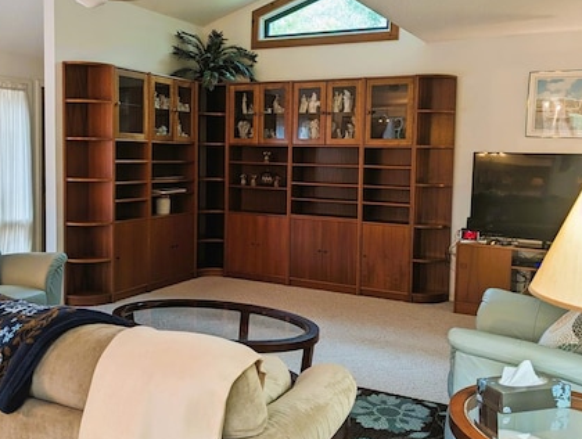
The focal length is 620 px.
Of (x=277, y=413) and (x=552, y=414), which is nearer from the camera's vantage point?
(x=277, y=413)

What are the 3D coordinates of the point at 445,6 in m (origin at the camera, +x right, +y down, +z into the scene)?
(1.08, -1.50, 4.35)

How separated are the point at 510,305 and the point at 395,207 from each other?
286 cm

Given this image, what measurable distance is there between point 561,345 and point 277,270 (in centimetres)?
403

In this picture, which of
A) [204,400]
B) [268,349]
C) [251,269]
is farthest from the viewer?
[251,269]

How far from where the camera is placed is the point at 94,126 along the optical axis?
207 inches

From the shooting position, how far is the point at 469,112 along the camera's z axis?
5645mm

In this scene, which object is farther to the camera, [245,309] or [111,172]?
[111,172]

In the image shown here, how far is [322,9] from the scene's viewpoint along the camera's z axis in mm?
6253

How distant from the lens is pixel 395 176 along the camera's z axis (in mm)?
6064

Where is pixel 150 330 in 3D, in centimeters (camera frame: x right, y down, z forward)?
(-32, 25, 141)

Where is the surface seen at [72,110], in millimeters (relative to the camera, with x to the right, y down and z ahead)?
(-1867, -936, 5182)

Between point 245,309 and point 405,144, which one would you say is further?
point 405,144

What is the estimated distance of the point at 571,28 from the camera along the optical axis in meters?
5.11

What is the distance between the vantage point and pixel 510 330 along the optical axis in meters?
3.07

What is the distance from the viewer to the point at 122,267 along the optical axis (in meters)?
5.47

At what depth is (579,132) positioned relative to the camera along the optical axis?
17.1ft

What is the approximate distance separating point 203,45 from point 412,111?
2.41 metres

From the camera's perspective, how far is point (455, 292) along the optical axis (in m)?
5.38

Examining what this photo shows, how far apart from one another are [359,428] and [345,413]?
1.46 m

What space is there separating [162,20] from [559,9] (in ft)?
11.8

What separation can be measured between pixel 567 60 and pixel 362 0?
2.08m

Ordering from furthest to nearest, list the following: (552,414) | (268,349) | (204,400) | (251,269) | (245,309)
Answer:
(251,269)
(245,309)
(268,349)
(552,414)
(204,400)
